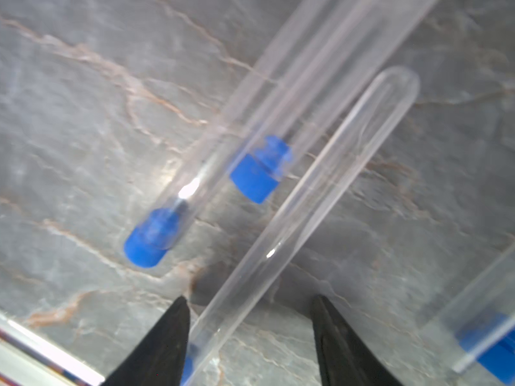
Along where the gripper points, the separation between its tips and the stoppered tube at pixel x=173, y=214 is 15 millimetres.
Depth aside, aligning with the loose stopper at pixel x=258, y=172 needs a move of 3 millimetres right and 57 millimetres up.
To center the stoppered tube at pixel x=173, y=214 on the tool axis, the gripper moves 33 millimetres left and 37 millimetres up.
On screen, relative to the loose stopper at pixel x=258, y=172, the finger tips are lower.
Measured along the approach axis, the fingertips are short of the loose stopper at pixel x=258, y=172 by 10 millimetres.
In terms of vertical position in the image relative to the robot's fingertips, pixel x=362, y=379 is further down.
